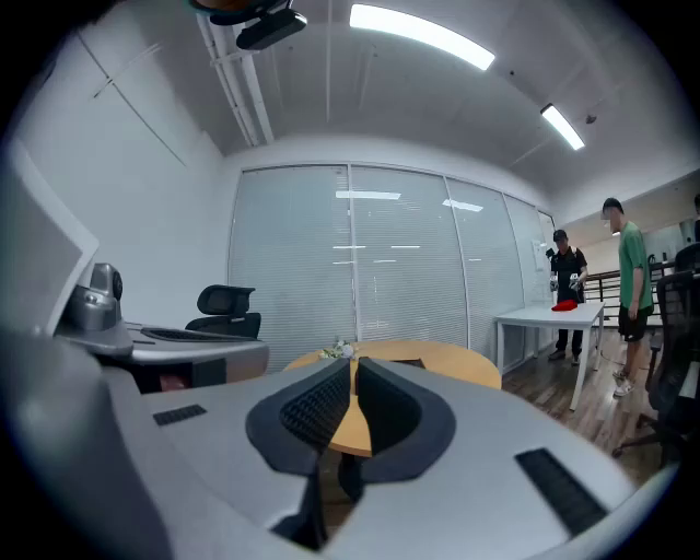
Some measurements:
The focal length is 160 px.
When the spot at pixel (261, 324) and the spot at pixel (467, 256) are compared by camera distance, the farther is the spot at pixel (467, 256).
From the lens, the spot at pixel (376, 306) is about 1.4 m away.
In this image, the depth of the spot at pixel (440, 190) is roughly 1.6 m.
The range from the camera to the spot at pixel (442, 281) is 1.5 m.
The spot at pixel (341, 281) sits 1.3 m from the camera.
